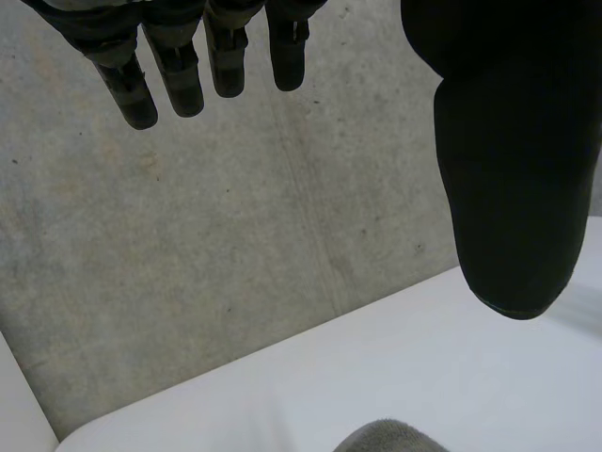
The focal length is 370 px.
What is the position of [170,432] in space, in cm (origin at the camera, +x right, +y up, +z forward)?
(-20.6, -31.9, 57.4)

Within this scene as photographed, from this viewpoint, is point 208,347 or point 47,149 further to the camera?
point 208,347

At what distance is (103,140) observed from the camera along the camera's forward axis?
0.619 m

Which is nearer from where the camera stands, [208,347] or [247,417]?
[247,417]

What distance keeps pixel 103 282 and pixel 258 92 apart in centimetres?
43.8

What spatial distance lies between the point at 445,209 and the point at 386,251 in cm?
16.5

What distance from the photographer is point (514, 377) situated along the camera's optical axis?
48.3cm

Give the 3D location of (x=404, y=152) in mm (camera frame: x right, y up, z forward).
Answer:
(213, 160, 764)

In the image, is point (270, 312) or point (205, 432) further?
point (270, 312)

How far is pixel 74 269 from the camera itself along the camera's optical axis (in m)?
0.634

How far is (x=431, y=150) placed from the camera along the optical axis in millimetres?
783

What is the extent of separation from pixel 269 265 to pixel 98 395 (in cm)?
39.1

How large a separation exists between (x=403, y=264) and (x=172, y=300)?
47.5cm

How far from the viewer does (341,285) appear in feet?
2.515

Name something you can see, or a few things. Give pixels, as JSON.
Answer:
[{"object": "towel", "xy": [390, 438]}]

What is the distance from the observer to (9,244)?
0.604m

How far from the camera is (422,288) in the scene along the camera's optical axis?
781 millimetres

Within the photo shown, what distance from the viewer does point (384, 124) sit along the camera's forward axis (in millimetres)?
745
